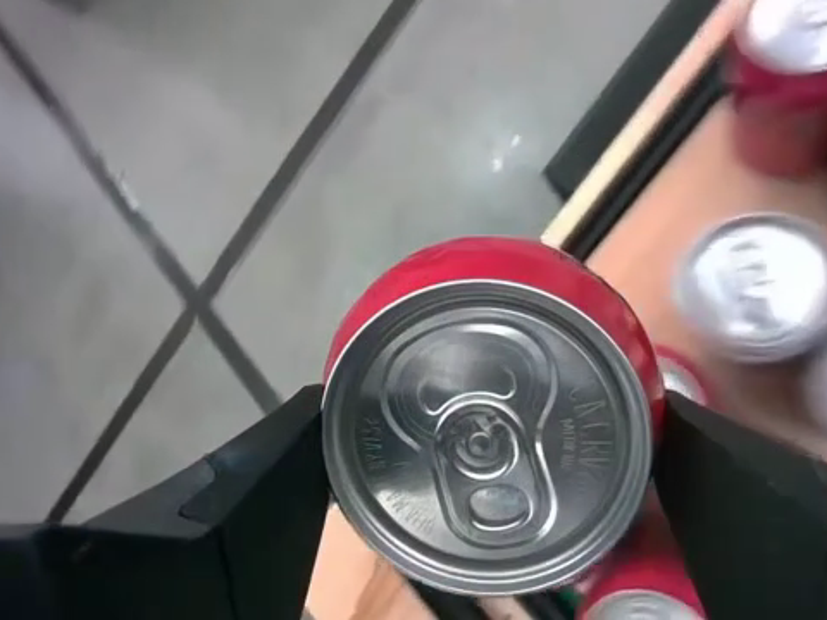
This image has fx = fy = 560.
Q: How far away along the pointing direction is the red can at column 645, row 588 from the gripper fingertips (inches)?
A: About 3.3 inches along the axis.
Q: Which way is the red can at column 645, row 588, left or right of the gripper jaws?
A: Should be right.
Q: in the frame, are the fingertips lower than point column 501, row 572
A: No.
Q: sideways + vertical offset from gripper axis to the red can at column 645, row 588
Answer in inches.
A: It's 3.0 inches to the right and 5.2 inches down in the gripper's frame.
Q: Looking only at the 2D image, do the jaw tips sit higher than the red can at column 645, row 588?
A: Yes.
